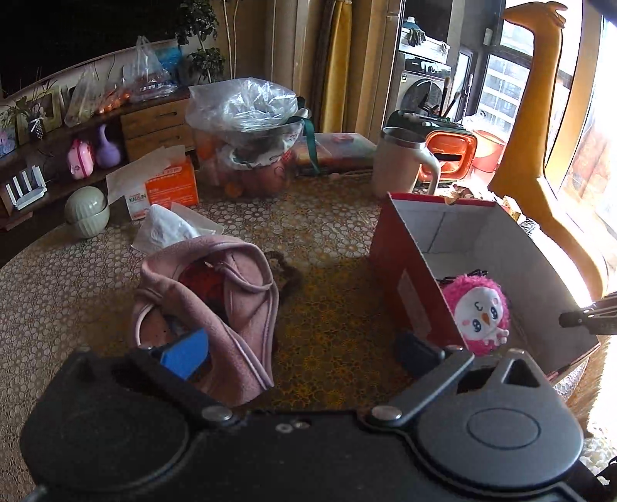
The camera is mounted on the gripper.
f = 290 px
pixel (x=445, y=206) depth from viewpoint: 363mm
real distance pixel (x=290, y=305) to pixel (x=232, y=133): 269mm
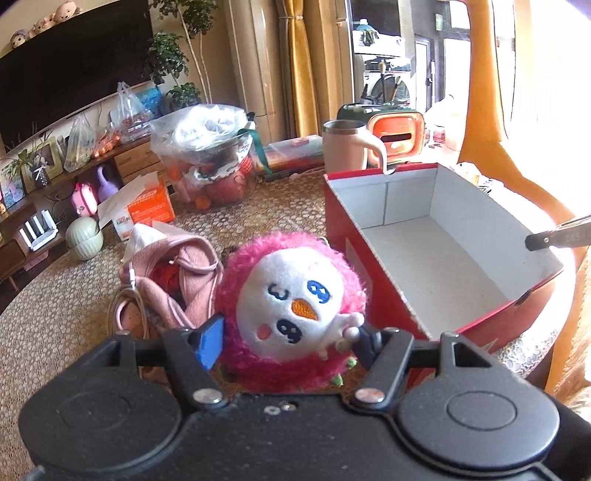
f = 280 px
pixel (x=159, y=101) depth from viewpoint: 1492mm
real distance pixel (x=290, y=135) to pixel (x=298, y=360): 1807mm
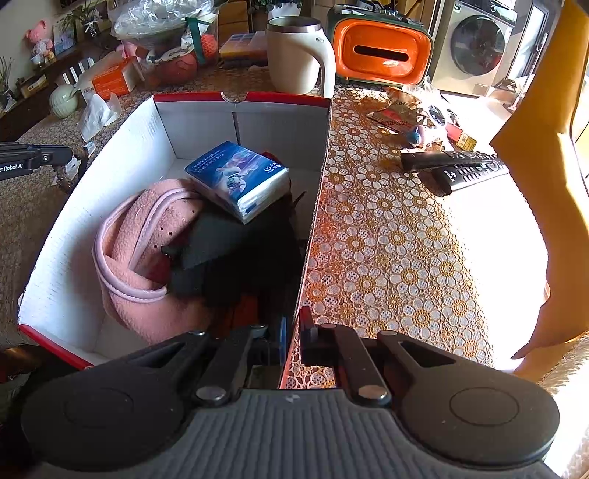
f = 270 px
pixel (x=189, y=160) depth from viewpoint: 342mm
real distance pixel (x=465, y=397) to pixel (x=346, y=297): 214mm
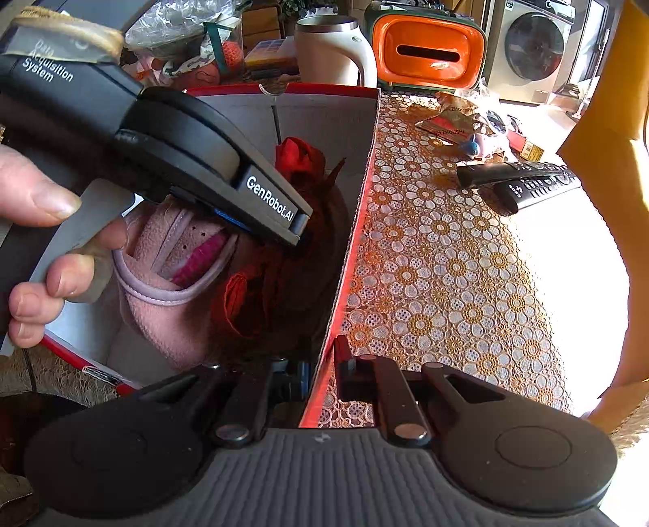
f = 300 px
pixel (x=261, y=17) depth from viewpoint: 1147mm
real distance pixel (x=221, y=29) to pixel (x=390, y=189): 396mm
